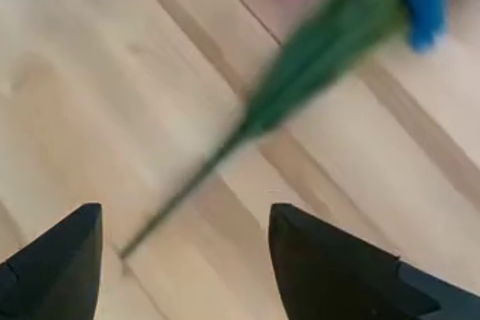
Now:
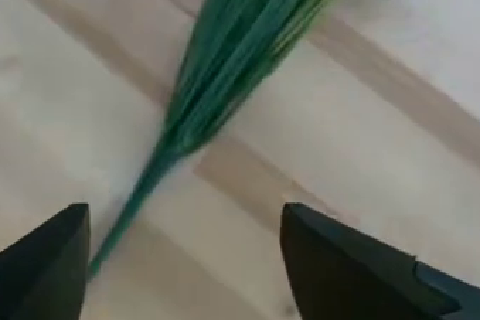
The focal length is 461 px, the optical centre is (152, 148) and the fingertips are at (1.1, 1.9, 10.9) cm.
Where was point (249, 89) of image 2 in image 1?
[308, 101]
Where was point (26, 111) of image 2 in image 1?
[148, 86]
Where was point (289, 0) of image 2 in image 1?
[349, 42]
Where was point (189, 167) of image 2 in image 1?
[255, 145]
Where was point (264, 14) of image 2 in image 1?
[330, 50]
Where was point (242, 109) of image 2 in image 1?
[301, 115]
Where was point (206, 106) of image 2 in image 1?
[275, 107]
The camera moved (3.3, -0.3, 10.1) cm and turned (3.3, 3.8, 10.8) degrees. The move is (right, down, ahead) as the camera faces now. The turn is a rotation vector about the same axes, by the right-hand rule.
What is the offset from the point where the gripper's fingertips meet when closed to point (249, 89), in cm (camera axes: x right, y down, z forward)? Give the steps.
Same point in image 1: (308, 101)
Lens distortion: small, but the shift is too small to rely on once the turn is undone
Estimated depth: about 21.9 cm
Right of the camera = (x - centre x) * depth / focal length = (249 - 152) * 21.9 / 461 = 4.6 cm
Down from the camera = (y - centre y) * depth / focal length = (89 - 148) * 21.9 / 461 = -2.8 cm
From the fingertips = (right, down, depth) - fingertips = (4.6, -2.8, 21.9) - (1.1, 1.9, 10.9) = (3.5, -4.7, 11.0) cm
Is that point where the fingertips would close? no
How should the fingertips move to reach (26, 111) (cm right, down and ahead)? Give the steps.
Same point in image 1: (148, 86)
Lens distortion: small
Corrected for the turn = (148, 86) rotated by (-3.3, -3.8, -10.8) degrees = (109, 117)
Shift in x = 109 - 26 = 83 px
Pixels from centre = 109 - 152 = -43 px
Depth = (focal length * move right - pixels from centre * move ahead) / shift = (461 * 3.3 - (-43) * 10.1) / 83 = (1521.3 - (-434.3)) / 83 = 1955.6 / 83 = 23.6 cm
Right of the camera = (x - centre x) * depth / focal length = (26 - 152) * 23.6 / 461 = -6.5 cm
Down from the camera = (y - centre y) * depth / focal length = (111 - 148) * 23.6 / 461 = -1.9 cm
From the fingertips = (right, down, depth) - fingertips = (-6.5, -1.9, 23.6) - (1.1, 1.9, 10.9) = (-7.6, -3.8, 12.7) cm
Is that point where the fingertips would close? no
